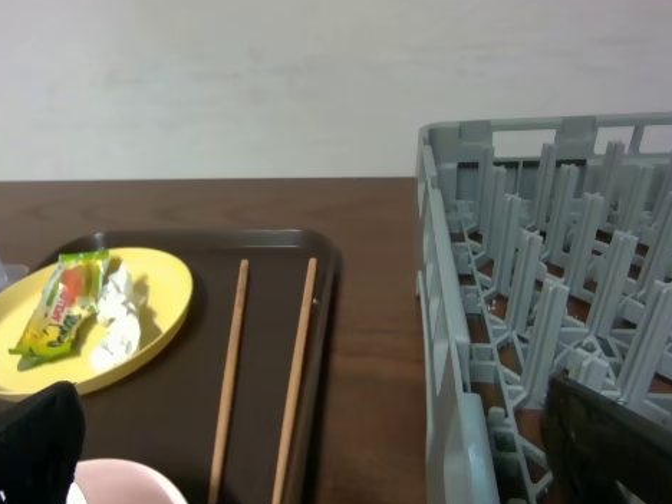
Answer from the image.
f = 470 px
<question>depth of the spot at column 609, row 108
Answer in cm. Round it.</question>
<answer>Approximately 53cm</answer>
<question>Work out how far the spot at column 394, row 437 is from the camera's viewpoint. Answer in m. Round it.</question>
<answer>Approximately 0.28m</answer>
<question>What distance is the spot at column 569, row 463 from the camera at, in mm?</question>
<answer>Approximately 90mm</answer>
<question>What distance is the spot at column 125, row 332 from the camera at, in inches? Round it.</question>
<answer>Approximately 13in</answer>
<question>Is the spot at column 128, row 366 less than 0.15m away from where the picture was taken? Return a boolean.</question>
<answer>False</answer>
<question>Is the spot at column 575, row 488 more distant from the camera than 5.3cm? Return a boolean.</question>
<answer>True</answer>
